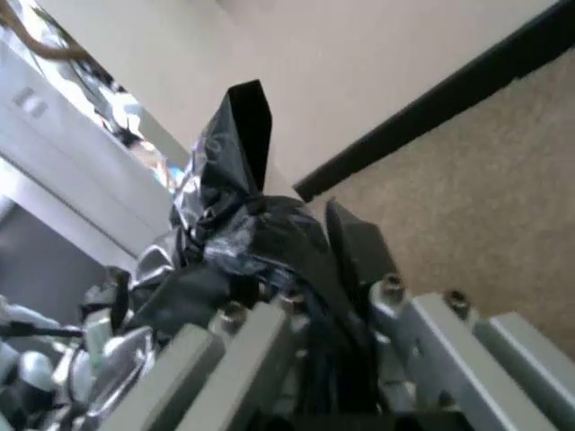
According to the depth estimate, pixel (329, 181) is 688 mm from the camera.
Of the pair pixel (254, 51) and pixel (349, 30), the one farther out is pixel (254, 51).
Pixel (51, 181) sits 1118 mm from the camera.
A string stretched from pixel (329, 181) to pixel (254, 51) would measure 273 mm.
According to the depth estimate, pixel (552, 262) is 276 mm from the camera.
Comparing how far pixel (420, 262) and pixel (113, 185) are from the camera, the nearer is pixel (420, 262).
